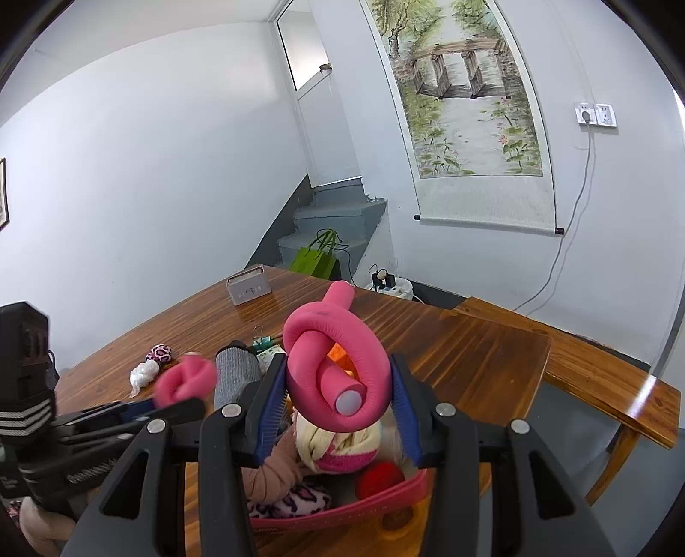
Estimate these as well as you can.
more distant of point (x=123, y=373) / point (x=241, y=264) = point (x=241, y=264)
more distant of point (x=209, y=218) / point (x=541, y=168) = point (x=209, y=218)
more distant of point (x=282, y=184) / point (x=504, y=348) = point (x=282, y=184)
